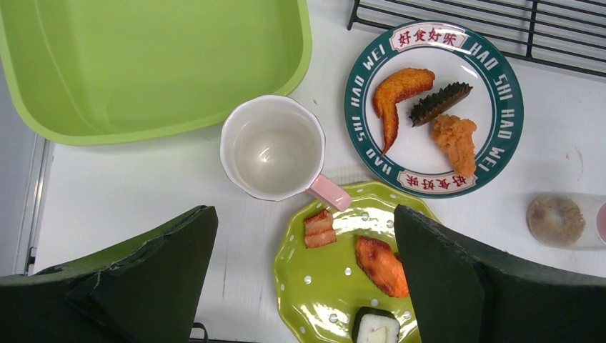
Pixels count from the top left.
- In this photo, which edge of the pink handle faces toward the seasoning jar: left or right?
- right
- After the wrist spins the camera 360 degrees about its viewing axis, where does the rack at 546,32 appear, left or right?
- right
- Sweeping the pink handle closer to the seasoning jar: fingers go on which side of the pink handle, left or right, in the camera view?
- left
